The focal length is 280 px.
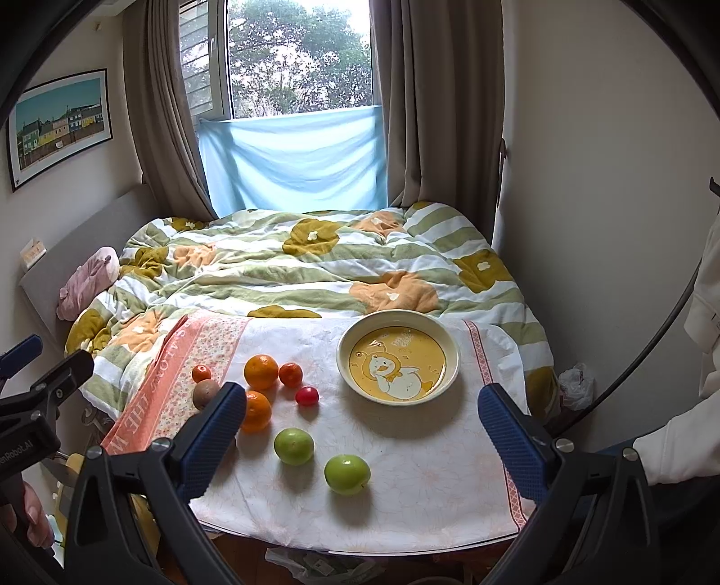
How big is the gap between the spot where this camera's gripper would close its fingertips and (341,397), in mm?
297

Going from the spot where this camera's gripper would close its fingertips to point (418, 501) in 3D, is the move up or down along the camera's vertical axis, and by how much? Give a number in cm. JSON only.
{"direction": "down", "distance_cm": 20.6}

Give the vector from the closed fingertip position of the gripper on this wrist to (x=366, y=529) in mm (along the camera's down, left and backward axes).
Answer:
(229, -6, -123)

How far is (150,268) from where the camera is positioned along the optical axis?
0.966 metres

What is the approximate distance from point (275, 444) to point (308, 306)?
56.6cm

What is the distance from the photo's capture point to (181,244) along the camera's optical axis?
112.5cm

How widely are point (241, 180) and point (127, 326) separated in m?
1.115

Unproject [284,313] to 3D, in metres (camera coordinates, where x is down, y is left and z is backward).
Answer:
(0.019, 0.233, -0.820)

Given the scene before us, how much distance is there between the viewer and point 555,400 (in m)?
0.593

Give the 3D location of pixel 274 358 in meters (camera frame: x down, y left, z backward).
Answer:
(0.090, 0.153, -0.467)

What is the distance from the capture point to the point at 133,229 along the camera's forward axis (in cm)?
111.3

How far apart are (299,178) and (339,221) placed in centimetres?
47.2

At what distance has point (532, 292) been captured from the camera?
1.056 meters

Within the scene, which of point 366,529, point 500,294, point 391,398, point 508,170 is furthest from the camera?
point 508,170

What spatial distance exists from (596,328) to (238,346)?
98.3cm

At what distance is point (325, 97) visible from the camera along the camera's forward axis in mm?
1199

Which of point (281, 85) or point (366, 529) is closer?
point (366, 529)

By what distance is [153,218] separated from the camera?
128.4 cm

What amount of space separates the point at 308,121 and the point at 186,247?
3.089 feet

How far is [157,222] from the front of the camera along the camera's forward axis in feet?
3.798

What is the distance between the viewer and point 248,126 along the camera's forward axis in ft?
4.136

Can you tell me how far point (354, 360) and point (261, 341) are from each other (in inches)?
7.33

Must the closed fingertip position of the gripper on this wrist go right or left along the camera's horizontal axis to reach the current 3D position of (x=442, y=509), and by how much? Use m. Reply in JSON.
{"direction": "right", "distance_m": 0.100}

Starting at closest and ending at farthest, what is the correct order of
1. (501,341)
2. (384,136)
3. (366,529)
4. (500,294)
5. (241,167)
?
(366,529), (501,341), (500,294), (384,136), (241,167)

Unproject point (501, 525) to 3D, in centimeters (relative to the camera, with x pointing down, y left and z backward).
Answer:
(27.6, -17.8, -23.2)

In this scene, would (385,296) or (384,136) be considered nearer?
(385,296)

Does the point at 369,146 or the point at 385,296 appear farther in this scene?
the point at 369,146
